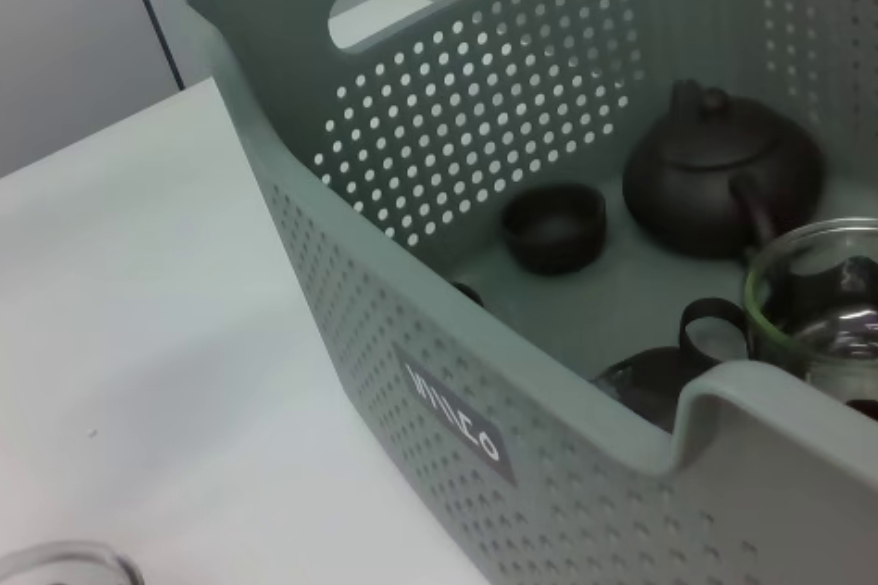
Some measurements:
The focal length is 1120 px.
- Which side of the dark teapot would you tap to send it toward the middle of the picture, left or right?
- Right.
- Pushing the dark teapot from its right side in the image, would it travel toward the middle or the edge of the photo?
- The middle.
